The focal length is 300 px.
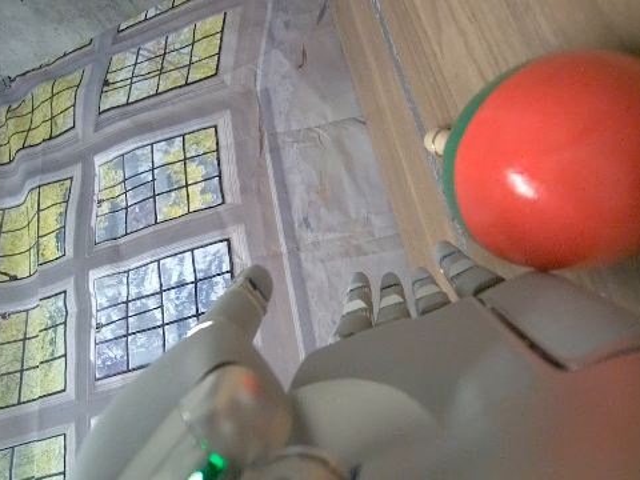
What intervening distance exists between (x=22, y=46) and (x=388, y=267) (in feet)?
3.840

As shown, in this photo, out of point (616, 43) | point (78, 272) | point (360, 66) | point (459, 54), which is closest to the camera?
point (616, 43)

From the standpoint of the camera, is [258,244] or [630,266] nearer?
[630,266]

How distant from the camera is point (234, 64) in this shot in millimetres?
666

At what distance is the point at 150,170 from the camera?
24.83 inches

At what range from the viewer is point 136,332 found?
0.543 meters

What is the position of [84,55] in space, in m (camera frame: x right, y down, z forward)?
(-0.584, -0.423, 0.808)

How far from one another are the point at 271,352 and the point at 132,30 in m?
0.816

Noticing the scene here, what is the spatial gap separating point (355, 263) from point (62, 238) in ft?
1.937

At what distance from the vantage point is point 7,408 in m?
0.590

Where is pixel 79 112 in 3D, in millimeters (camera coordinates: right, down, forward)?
(-547, -267, 737)

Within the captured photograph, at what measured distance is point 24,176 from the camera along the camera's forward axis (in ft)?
2.396

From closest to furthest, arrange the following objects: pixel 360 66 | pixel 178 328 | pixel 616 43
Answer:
pixel 616 43, pixel 360 66, pixel 178 328

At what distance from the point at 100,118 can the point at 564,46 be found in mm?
858

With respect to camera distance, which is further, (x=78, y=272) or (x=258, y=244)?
(x=78, y=272)

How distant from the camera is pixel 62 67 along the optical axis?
32.03 inches

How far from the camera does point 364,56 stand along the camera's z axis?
0.434m

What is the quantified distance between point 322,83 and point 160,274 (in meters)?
0.460

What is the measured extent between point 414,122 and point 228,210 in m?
0.386

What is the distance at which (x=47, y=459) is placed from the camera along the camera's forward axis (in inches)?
21.03

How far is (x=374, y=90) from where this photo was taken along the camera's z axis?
0.431m

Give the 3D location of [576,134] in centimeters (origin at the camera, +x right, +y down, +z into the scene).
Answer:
(5.9, -2.2, 6.4)
